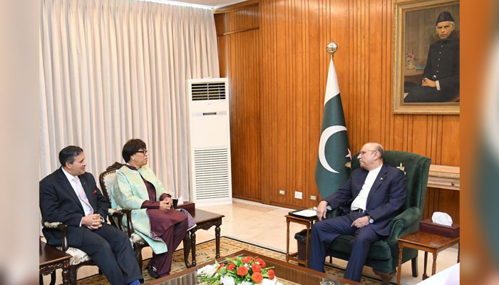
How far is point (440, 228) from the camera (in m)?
3.366
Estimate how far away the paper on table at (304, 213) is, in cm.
399.8
